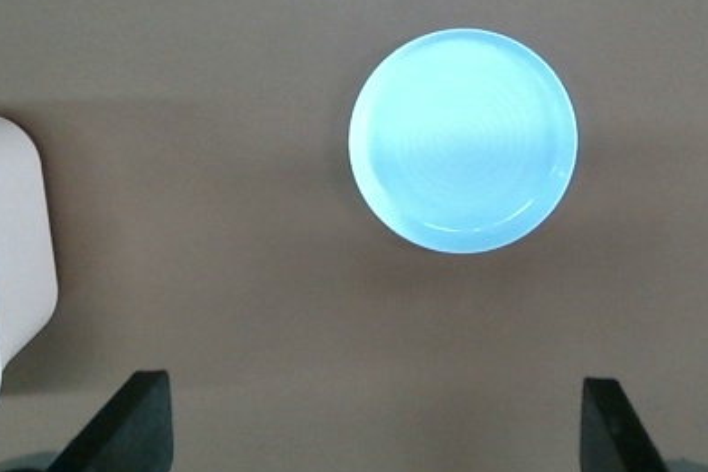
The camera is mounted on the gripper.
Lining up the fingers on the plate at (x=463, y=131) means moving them 4.3 cm to the right and 1.7 cm up.
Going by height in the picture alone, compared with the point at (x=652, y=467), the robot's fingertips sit higher.
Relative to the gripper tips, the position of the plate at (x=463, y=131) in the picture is higher.
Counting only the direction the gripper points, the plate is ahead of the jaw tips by 42.1 cm.
